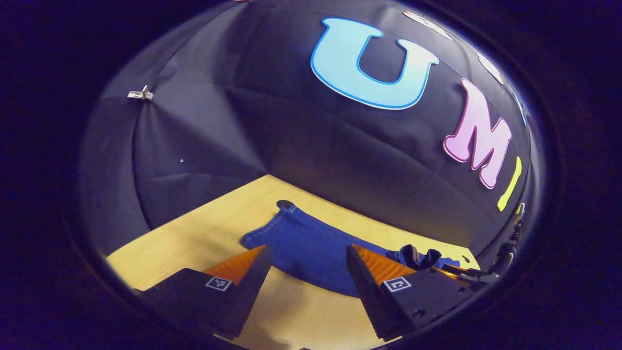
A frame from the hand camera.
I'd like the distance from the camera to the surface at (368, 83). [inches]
around 11 inches
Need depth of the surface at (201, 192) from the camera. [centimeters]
around 43 centimeters
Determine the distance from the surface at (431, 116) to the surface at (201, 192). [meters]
around 0.72 meters
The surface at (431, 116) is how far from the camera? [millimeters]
around 277 millimeters
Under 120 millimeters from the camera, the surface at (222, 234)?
no
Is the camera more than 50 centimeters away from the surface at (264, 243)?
no
